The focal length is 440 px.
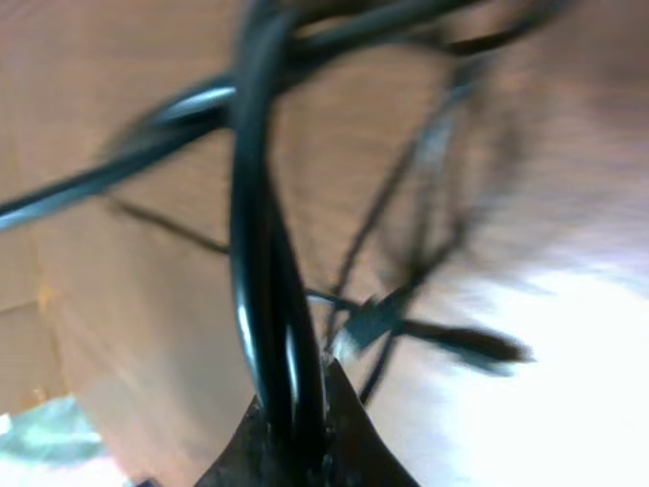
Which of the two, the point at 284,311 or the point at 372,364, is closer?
the point at 284,311

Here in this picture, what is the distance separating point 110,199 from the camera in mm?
409

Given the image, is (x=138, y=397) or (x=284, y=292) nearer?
(x=284, y=292)

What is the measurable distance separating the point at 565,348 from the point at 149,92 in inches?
11.53

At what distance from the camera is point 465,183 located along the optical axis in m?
0.16

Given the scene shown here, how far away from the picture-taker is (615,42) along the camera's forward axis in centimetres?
12.2

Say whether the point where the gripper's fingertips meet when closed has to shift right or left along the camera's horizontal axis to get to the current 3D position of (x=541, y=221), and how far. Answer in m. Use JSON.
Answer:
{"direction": "right", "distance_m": 0.077}

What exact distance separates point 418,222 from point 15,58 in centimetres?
58.7

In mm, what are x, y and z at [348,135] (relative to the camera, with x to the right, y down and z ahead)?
(10, -47, 192)

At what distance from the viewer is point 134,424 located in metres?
0.54

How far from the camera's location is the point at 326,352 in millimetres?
237

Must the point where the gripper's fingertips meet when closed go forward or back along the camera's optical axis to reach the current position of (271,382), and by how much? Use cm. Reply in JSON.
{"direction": "back", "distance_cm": 2.5}

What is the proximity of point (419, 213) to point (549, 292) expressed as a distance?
0.05 m

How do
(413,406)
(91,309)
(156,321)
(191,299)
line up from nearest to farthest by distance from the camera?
(413,406), (191,299), (156,321), (91,309)

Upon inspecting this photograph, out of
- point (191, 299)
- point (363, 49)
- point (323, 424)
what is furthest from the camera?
point (191, 299)

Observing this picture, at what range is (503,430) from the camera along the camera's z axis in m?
0.18

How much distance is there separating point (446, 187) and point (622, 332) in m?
0.07

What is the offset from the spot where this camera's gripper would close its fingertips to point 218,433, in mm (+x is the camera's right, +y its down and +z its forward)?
(-83, 126, 270)

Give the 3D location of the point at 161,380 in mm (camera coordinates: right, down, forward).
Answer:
(-165, 139, 432)

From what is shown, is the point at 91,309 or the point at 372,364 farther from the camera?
the point at 91,309

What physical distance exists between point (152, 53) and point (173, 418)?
1.122 feet

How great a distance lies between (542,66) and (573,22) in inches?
0.51

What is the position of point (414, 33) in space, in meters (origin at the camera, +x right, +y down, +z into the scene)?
(0.032, -0.076, 0.159)

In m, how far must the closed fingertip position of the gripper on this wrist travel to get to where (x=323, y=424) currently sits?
0.03

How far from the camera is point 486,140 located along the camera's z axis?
0.498 ft

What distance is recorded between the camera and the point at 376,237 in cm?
19.5

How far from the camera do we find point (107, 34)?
327 mm
